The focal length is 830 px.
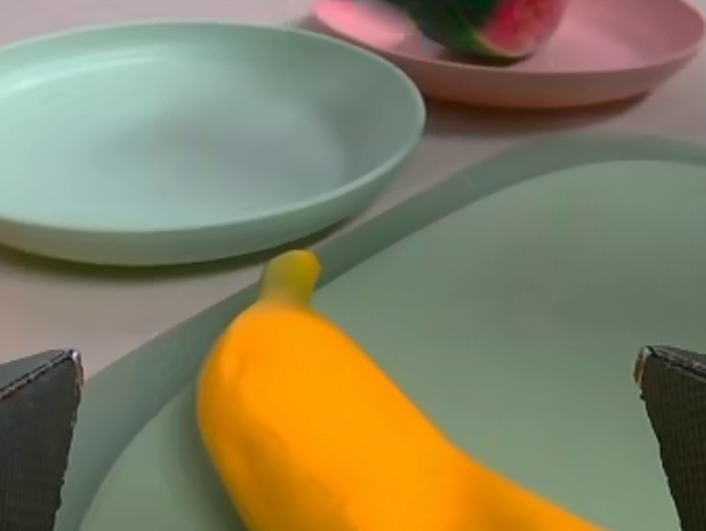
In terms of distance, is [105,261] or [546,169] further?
[546,169]

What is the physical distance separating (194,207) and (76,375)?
0.620 ft

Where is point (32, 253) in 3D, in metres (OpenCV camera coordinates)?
(-0.100, -0.004, 0.249)

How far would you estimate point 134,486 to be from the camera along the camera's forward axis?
17.2 cm

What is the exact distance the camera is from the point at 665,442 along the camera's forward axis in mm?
100

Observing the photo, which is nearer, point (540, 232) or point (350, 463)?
point (350, 463)

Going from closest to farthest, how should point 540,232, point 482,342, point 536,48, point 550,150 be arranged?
point 482,342 < point 540,232 < point 550,150 < point 536,48

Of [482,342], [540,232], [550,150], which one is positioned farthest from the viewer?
[550,150]

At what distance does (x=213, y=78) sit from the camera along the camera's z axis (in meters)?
0.38

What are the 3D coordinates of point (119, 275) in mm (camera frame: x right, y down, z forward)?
(-72, 3, 248)

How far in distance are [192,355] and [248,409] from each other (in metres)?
0.06

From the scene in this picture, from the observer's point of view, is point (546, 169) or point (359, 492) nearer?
point (359, 492)

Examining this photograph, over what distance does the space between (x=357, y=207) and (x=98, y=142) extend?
116mm

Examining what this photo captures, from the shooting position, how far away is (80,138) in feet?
1.07

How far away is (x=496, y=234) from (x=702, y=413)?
0.604 ft

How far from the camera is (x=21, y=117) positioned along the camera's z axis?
33.7 cm

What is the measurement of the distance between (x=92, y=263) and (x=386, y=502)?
5.62 inches

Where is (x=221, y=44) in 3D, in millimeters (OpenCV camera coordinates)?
(-63, -105, 391)

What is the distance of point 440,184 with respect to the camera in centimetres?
30.6

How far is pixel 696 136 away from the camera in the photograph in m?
0.35

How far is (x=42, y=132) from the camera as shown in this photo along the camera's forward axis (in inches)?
12.91

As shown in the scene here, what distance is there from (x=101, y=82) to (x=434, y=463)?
0.28 m

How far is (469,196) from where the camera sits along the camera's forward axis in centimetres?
29.7
